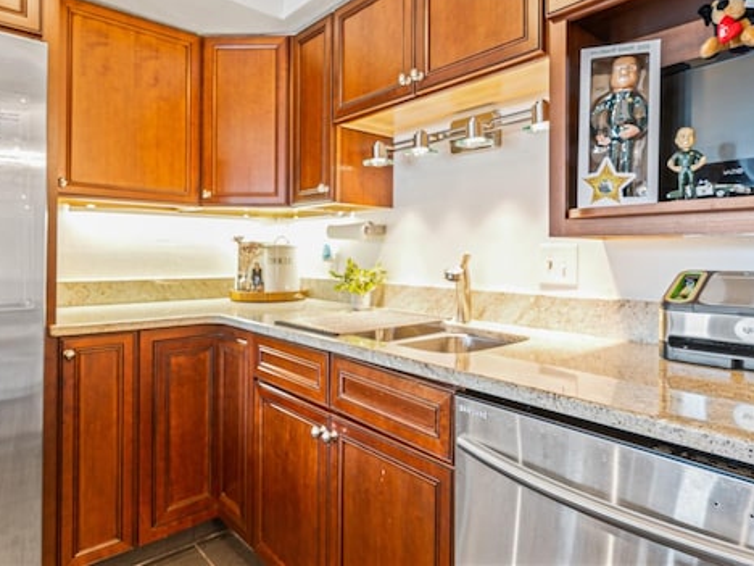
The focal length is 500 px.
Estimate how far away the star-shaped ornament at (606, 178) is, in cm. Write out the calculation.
Opposite edges: (615, 167), (591, 203)
Actual size ≈ 10.9 cm
Size in the image = √((615 - 591)² + (203 - 167)²) = 43 px
Depth = focal length · actual size / size in the image = 500 · 10.9 / 43 = 126.7 cm
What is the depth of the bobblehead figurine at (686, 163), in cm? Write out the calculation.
Opposite edges: (692, 127), (671, 198)
Actual size ≈ 18.0 cm
Size in the image = √((692 - 671)² + (198 - 127)²) = 74 px
Depth = focal length · actual size / size in the image = 500 · 18.0 / 74 = 121.6 cm
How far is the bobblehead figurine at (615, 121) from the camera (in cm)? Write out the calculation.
Opposite edges: (619, 56), (619, 172)
Actual size ≈ 29.1 cm
Size in the image = 172 - 56 = 116 px
Depth = focal length · actual size / size in the image = 500 · 29.1 / 116 = 125.4 cm
